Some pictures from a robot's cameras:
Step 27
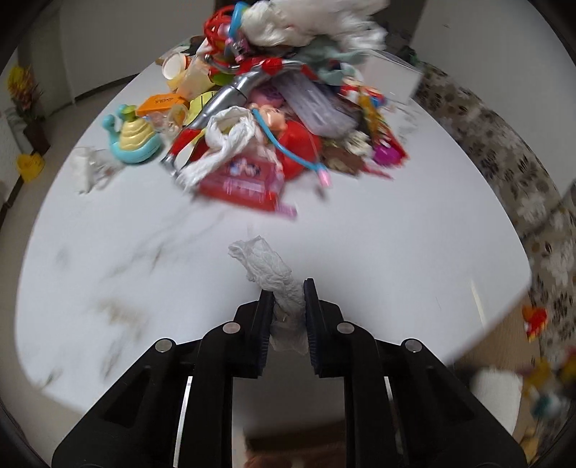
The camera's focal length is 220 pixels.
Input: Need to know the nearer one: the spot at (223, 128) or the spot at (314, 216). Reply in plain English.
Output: The spot at (223, 128) is closer to the camera.
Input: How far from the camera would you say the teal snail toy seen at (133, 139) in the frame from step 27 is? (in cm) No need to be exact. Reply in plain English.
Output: It's roughly 19 centimeters from the lens.
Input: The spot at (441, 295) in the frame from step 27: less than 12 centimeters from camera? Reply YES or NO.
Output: NO
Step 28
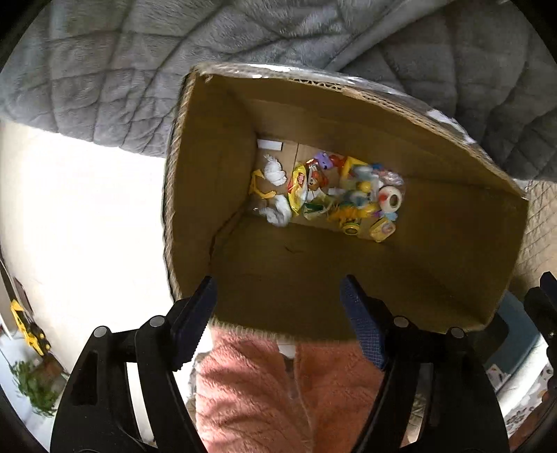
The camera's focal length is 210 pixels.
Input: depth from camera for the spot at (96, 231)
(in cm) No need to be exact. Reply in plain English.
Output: Its depth is about 52 centimeters.
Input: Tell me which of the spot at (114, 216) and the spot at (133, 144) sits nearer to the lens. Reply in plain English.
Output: It looks like the spot at (133, 144) is nearer.
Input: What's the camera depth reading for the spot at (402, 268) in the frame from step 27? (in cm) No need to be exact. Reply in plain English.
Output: 19 centimeters from the camera.
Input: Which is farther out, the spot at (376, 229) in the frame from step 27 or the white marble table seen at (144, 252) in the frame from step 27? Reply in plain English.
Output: It's the spot at (376, 229) in the frame from step 27.
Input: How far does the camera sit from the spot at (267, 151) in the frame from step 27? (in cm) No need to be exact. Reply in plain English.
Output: I'd estimate 18 centimeters.
